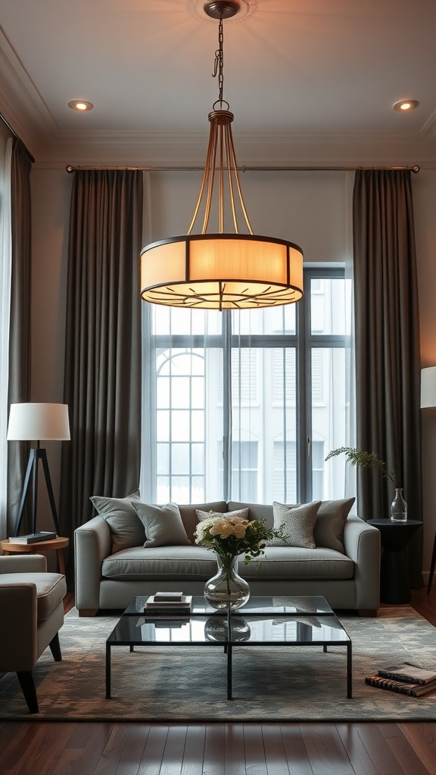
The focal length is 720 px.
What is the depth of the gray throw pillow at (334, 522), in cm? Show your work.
Opposite edges: (353, 497), (342, 553)
Real size ≈ 39.7 cm
Size in the image = √((353 - 342)² + (553 - 497)²) = 57 px
Distance from the camera = focal length × real size / size in the image = 720 × 39.7 / 57 = 501.5 cm
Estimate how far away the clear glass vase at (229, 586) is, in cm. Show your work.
Opposite edges: (226, 555), (226, 611)
Real size ≈ 27.6 cm
Size in the image = 611 - 555 = 56 px
Distance from the camera = focal length × real size / size in the image = 720 × 27.6 / 56 = 354.9 cm
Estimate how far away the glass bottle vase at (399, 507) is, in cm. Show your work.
Opposite edges: (398, 487), (398, 522)
Real size ≈ 24.6 cm
Size in the image = 522 - 487 = 35 px
Distance from the camera = focal length × real size / size in the image = 720 × 24.6 / 35 = 506.1 cm
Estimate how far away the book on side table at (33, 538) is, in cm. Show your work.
Opposite edges: (9, 542), (56, 533)
Real size ≈ 31.8 cm
Size in the image = √((56 - 9)² + (542 - 533)²) = 48 px
Distance from the camera = focal length × real size / size in the image = 720 × 31.8 / 48 = 477.0 cm
